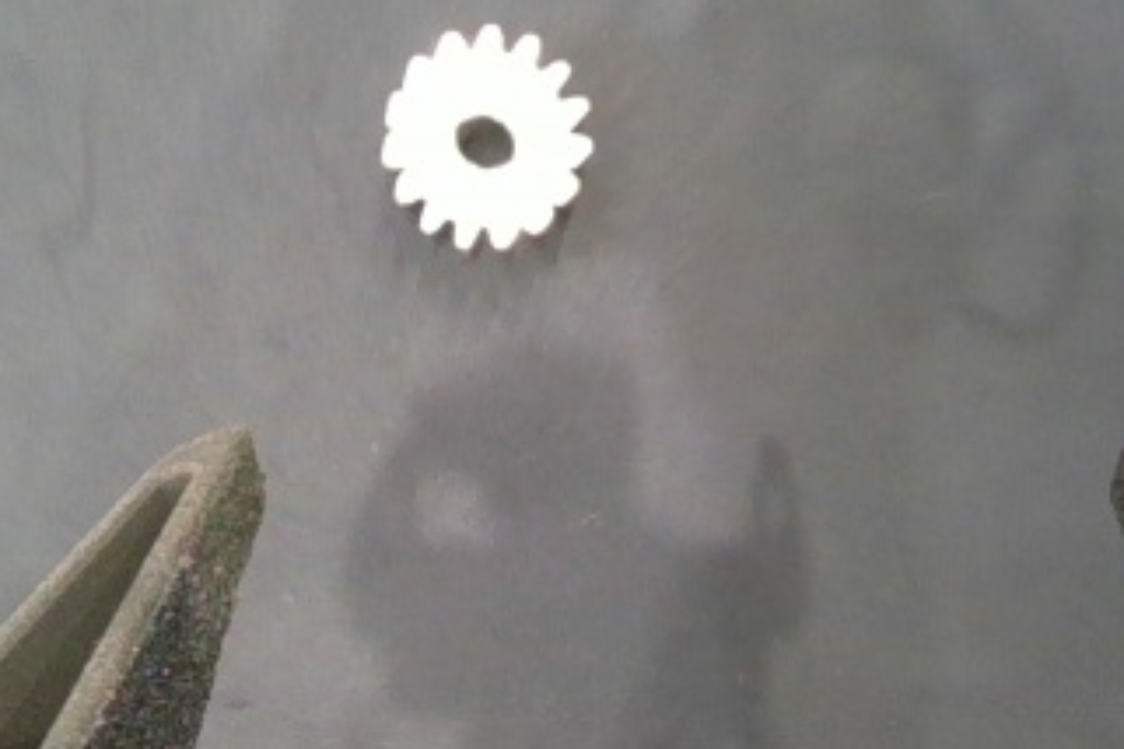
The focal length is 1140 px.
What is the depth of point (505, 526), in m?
0.319
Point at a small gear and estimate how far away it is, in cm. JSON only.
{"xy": [484, 148], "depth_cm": 28.9}
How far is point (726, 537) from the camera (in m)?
0.323
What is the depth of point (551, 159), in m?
0.273
